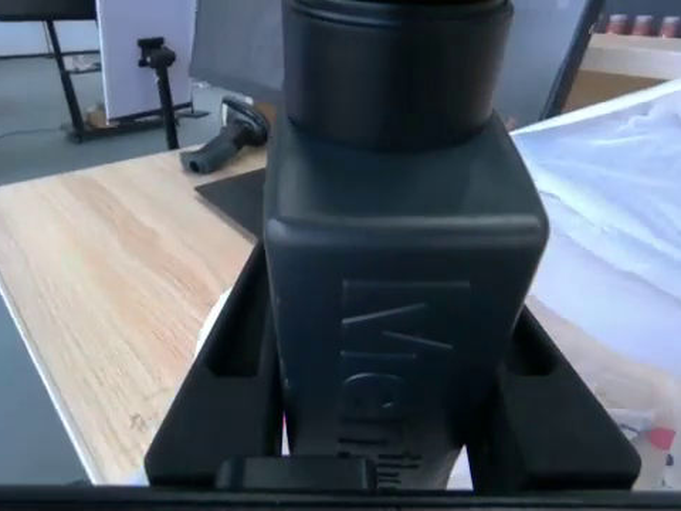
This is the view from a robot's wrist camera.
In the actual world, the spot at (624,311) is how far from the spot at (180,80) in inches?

37.9 inches

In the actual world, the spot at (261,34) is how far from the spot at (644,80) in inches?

13.0 inches

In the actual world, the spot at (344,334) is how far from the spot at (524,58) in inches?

9.8 inches

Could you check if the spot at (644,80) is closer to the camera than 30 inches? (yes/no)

Yes

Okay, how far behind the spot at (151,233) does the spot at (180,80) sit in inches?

19.4 inches

